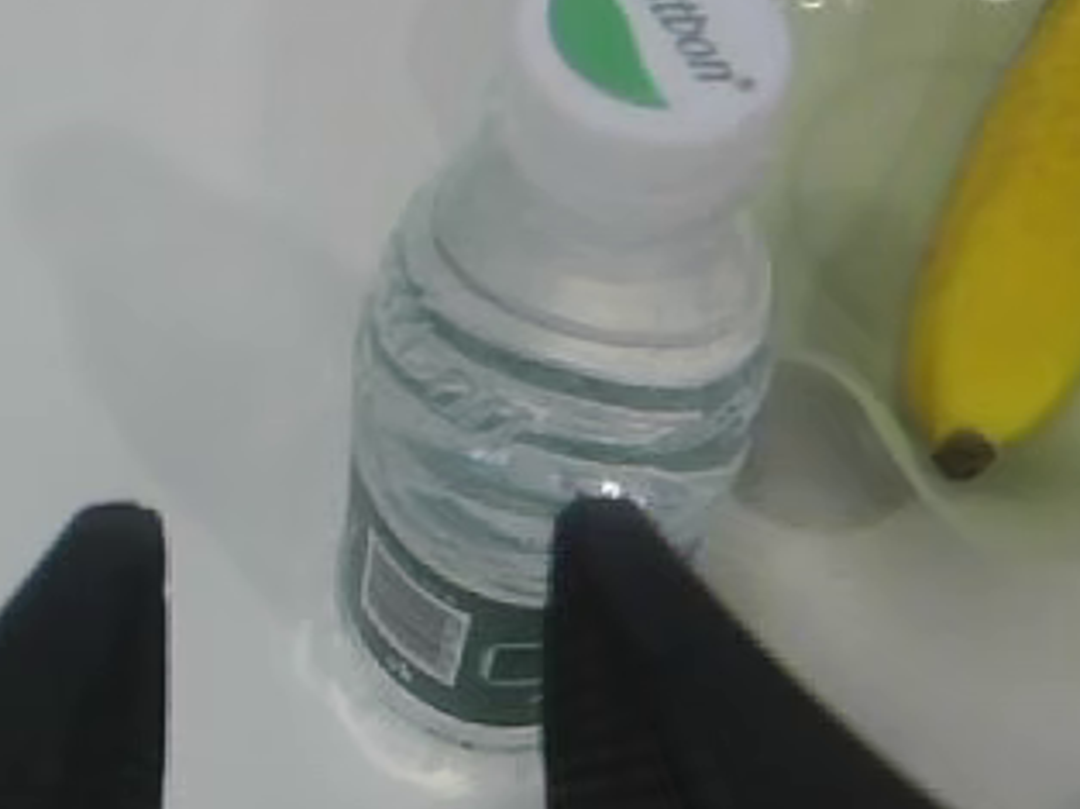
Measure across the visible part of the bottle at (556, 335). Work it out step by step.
Actual size ≈ 5.5 cm
Edge pixels: (378, 272), (754, 405)
Size in the image = √((754 - 378)² + (405 - 272)²) = 399 px
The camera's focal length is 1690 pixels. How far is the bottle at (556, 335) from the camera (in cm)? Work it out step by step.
Distance from the camera = focal length × actual size / size in the image = 1690 × 5.5 / 399 = 23.3 cm
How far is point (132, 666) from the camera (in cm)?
10.0
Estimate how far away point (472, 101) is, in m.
0.412
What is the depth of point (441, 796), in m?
0.312
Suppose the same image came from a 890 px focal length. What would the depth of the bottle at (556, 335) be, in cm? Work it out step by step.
Distance from the camera = focal length × actual size / size in the image = 890 × 5.5 / 399 = 12.3 cm
